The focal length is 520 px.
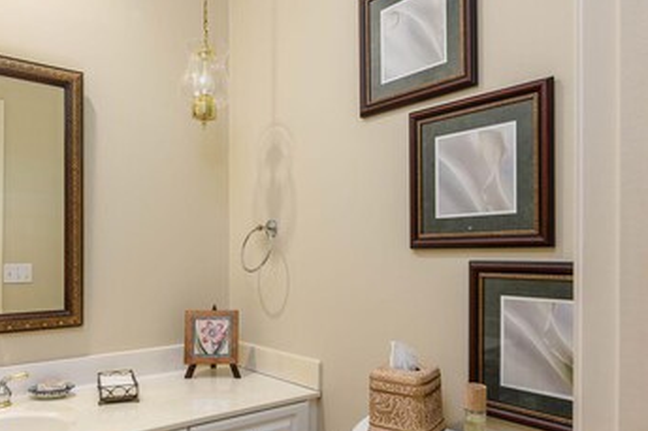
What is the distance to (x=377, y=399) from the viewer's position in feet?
4.47

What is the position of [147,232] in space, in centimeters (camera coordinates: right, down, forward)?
(-70, 7, 198)

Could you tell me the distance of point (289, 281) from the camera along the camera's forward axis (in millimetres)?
1956

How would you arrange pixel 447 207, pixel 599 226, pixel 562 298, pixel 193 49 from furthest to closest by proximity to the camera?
pixel 193 49 > pixel 447 207 > pixel 562 298 > pixel 599 226

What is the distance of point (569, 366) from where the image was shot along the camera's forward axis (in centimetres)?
124

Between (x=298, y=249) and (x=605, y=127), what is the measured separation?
1416 mm

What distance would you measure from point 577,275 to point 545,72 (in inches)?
35.1

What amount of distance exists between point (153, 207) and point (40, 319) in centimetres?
59

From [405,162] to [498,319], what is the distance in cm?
54

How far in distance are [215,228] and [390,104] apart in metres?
0.94

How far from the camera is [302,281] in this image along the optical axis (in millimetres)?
1906

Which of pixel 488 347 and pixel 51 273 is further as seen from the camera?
pixel 51 273

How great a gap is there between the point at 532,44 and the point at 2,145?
159 cm

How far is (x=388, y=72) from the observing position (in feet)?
5.55

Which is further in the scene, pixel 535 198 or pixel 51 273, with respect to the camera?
pixel 51 273

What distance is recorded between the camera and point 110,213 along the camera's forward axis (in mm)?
1877

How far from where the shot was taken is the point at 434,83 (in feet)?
5.15

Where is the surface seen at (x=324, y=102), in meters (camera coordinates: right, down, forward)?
(-0.01, -0.39, 1.89)

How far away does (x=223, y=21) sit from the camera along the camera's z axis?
7.55ft

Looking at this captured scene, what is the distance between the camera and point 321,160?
6.18 ft

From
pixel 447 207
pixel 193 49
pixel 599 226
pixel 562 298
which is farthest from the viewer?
pixel 193 49

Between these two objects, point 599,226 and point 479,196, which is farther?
point 479,196

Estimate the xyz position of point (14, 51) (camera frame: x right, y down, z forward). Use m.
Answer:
(-1.05, -0.55, 1.69)
